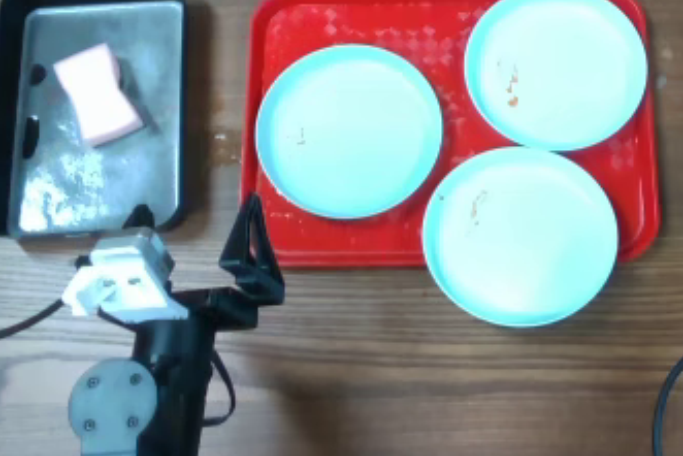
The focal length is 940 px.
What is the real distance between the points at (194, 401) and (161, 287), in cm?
8.8
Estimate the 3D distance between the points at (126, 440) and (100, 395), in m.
0.035
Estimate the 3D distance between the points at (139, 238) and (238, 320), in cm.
12.2
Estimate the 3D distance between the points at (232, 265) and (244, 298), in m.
0.050
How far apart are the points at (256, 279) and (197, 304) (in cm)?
4.6
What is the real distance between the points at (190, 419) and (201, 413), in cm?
1.3
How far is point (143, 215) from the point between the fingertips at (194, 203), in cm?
4.8
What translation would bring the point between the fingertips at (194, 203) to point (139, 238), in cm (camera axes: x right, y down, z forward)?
-4.8, 2.9, 0.9
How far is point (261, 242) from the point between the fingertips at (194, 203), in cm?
6.8
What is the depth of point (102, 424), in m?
0.588
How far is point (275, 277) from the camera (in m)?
0.731
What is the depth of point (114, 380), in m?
0.600
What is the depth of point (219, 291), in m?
0.685
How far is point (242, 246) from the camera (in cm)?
69.5
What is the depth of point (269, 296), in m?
0.728
